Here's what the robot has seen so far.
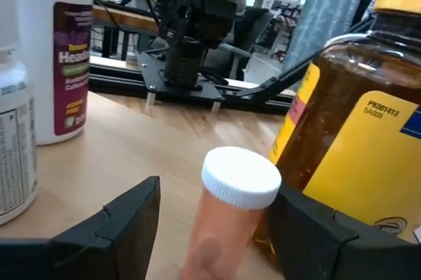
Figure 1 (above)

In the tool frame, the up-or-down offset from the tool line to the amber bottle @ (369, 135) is 27 millimetres up.
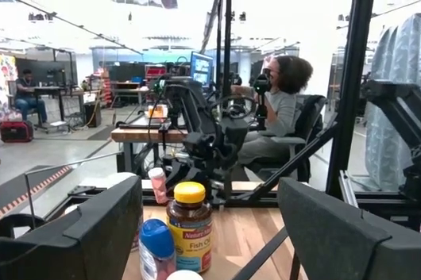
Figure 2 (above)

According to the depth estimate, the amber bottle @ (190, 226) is 380 millimetres from the camera.
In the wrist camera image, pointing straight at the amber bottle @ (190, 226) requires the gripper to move down.
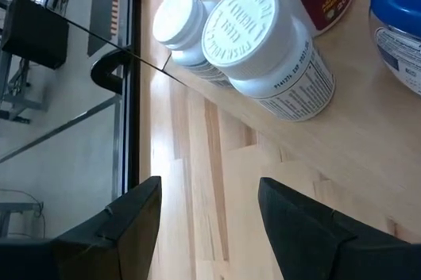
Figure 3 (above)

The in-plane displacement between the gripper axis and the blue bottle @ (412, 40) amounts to 77 millimetres right and 60 millimetres up.
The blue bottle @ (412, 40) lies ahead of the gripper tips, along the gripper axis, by 12 millimetres.
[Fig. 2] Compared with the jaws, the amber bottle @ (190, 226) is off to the left.
